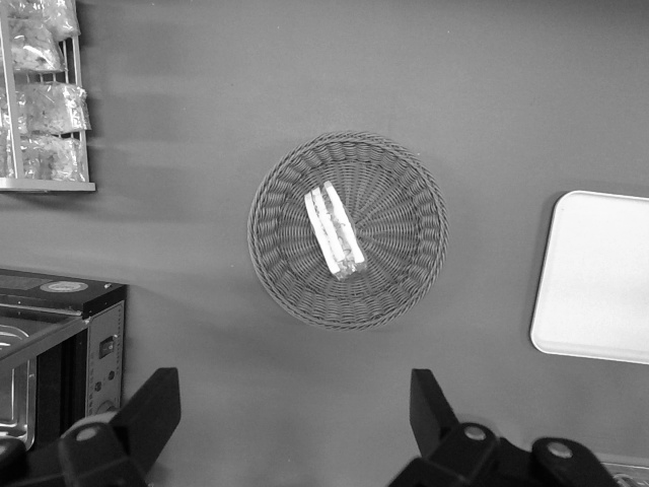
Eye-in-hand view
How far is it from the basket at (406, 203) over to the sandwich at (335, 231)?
14.5 centimetres
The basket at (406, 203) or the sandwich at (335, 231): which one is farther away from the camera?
The basket
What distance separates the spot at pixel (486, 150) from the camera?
60.8 centimetres
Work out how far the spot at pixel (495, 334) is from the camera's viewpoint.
64.8 centimetres
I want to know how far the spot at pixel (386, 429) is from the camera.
67.6 centimetres
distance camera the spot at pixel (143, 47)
59.8 centimetres
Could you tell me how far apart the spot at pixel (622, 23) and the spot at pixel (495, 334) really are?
50.3 centimetres
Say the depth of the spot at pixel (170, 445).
68.8 centimetres
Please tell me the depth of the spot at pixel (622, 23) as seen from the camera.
58.0 centimetres
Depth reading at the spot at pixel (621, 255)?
62.3 centimetres
